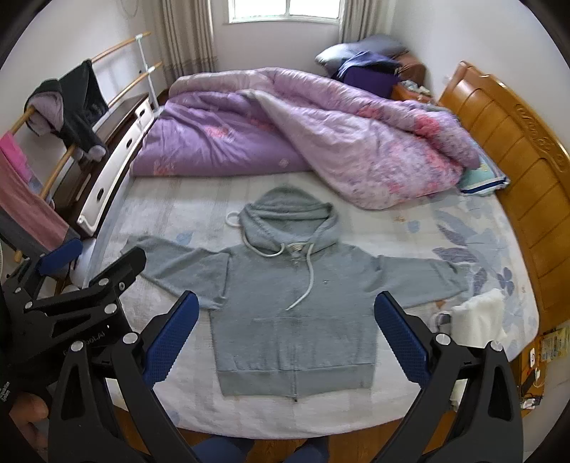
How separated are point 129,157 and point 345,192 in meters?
1.872

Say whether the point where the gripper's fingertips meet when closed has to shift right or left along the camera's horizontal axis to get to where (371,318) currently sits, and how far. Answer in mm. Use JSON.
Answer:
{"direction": "right", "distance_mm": 255}

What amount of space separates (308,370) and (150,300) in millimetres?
506

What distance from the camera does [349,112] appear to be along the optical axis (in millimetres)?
891

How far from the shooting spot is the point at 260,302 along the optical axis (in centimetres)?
59.3

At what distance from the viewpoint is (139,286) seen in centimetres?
58.3

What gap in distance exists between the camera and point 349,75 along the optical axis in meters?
1.575

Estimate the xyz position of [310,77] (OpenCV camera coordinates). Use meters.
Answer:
(0.148, -0.861, 0.980)

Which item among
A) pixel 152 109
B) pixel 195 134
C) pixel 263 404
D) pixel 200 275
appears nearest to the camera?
pixel 263 404

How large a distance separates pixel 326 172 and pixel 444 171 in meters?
0.527

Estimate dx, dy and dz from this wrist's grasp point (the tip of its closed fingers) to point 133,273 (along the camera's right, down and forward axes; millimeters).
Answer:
(-98, -10, -14)

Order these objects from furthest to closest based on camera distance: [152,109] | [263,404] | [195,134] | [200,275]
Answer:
[152,109] → [195,134] → [200,275] → [263,404]

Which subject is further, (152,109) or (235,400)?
(152,109)

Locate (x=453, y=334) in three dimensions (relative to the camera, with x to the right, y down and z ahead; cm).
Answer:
(48.0, 28.7, 42.8)

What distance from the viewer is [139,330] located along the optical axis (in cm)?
51.0

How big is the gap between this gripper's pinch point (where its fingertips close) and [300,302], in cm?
49.6

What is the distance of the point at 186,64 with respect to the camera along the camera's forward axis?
6.775 ft

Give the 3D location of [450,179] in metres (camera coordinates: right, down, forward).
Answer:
(0.728, -0.235, 0.733)

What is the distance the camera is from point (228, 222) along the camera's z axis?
72.6 cm

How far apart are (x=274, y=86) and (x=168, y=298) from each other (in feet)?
3.967

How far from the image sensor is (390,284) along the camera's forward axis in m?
0.627

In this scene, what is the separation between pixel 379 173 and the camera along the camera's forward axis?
74.4cm

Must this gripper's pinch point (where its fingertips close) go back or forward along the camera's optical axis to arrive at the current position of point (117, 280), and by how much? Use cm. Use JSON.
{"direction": "back", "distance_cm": 2.9}

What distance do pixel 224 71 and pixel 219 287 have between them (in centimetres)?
299.7

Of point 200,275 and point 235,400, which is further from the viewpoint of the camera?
point 200,275

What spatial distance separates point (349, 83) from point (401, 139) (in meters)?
1.326

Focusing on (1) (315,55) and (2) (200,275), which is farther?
(1) (315,55)
